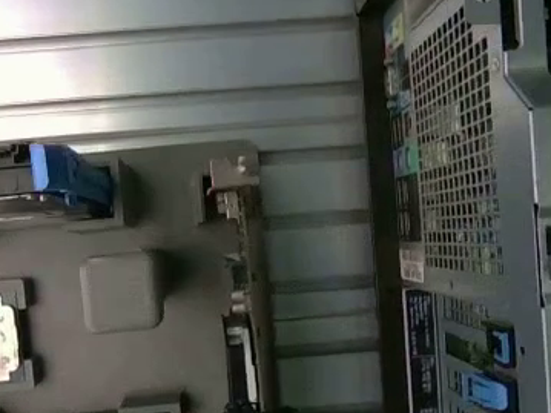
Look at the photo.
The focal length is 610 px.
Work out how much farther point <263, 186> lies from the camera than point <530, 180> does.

About 6.3 in further away.

